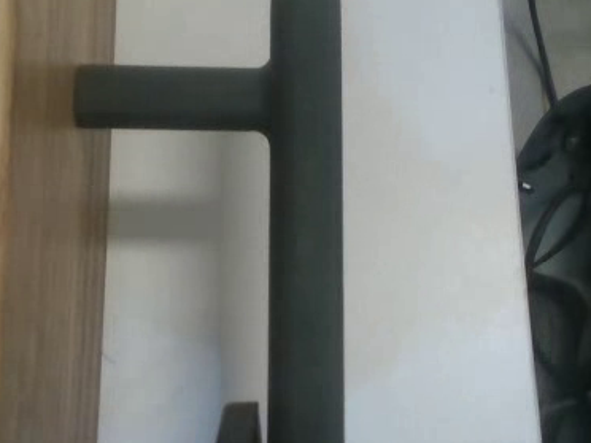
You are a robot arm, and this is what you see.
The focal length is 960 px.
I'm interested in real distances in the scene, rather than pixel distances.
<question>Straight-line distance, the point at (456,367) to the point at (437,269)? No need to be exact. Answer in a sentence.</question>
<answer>The distance separating the point at (456,367) and the point at (437,269) is roughly 0.03 metres.</answer>
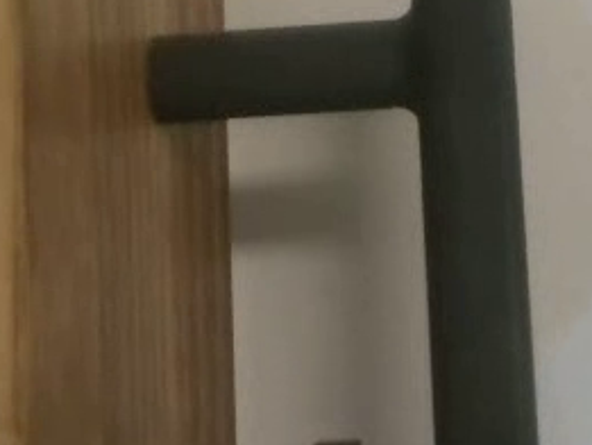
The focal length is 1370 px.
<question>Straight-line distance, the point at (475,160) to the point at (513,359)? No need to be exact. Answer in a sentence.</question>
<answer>The distance separating the point at (475,160) and the point at (513,359) is roughly 0.03 metres.</answer>
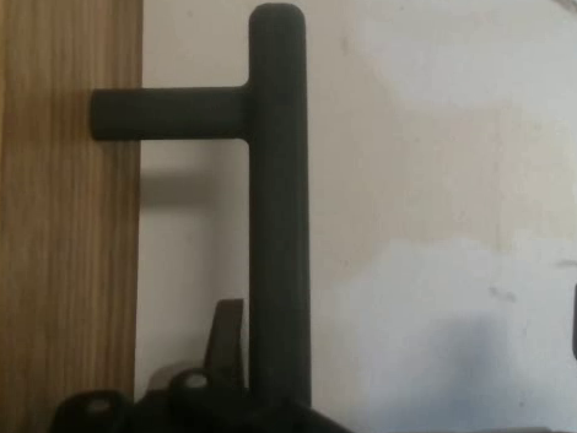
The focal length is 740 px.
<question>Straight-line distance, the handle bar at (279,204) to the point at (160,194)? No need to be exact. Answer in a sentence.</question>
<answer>The distance separating the handle bar at (279,204) and the point at (160,194) is roughly 0.09 metres.</answer>
